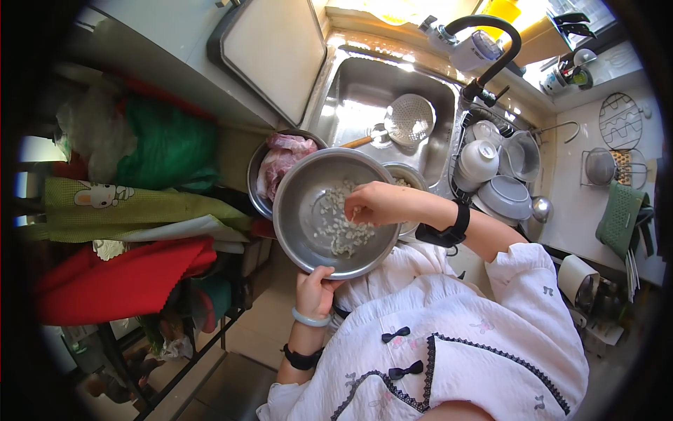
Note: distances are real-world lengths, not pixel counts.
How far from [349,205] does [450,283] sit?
0.212m

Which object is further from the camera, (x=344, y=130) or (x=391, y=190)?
(x=344, y=130)

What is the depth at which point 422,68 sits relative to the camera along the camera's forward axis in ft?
1.677

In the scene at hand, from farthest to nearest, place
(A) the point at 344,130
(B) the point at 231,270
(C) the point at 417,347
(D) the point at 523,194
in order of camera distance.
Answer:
(B) the point at 231,270, (A) the point at 344,130, (D) the point at 523,194, (C) the point at 417,347

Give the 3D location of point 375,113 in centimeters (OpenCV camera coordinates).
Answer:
(11.2, -33.4, 71.7)

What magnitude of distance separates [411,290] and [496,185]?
404 millimetres

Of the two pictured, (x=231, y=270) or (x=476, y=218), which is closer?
(x=476, y=218)

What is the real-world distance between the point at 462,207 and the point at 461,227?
0.030 m

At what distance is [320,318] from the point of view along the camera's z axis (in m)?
0.319

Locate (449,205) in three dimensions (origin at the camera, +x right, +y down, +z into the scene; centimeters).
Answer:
(15.1, -0.3, 28.5)

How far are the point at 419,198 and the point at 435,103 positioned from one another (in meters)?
0.479

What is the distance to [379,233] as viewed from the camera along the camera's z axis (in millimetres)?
427

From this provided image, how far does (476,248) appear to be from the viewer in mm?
282

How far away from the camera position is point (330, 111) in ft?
2.219

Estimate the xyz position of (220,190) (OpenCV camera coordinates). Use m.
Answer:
(-0.397, -0.054, 0.608)

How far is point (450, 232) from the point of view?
0.938 feet

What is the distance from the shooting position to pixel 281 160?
490 millimetres

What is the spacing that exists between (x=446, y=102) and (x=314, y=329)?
68.6 centimetres

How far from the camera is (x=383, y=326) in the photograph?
273 mm

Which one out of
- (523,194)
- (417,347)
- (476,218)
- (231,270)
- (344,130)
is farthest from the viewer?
(231,270)

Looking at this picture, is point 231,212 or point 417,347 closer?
point 417,347

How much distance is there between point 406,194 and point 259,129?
0.440m

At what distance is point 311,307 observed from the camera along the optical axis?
1.033ft
